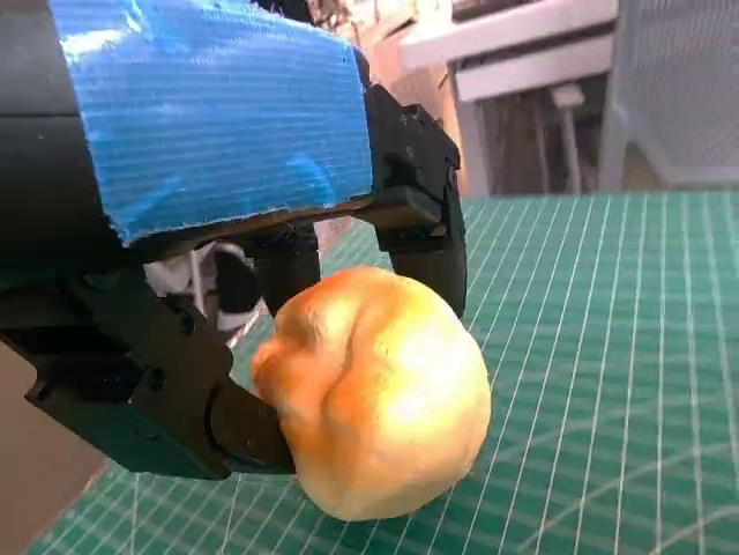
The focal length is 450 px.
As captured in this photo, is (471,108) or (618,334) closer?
(618,334)

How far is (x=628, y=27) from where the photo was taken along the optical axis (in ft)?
1.984

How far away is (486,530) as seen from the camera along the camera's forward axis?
13.6cm

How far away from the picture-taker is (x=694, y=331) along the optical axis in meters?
0.176

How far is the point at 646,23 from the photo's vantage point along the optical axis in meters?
0.594

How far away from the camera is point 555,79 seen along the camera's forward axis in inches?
35.35

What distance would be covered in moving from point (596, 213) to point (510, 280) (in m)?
0.080

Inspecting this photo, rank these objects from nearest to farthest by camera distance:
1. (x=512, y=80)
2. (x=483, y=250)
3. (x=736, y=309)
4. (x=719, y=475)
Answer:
1. (x=719, y=475)
2. (x=736, y=309)
3. (x=483, y=250)
4. (x=512, y=80)

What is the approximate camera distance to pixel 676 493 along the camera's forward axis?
13.0 cm

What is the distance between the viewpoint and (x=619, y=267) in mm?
221

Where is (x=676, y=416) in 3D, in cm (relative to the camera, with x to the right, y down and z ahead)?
(10.3, 4.5, 14.9)

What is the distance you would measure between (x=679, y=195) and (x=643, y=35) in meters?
0.485

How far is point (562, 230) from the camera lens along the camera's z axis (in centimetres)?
26.4

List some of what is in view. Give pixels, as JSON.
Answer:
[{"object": "round bread roll", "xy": [375, 394]}]

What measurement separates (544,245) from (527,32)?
2.595 feet

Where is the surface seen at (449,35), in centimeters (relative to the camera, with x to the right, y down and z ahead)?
(16.5, -49.7, 91.2)

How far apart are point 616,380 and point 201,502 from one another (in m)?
0.163
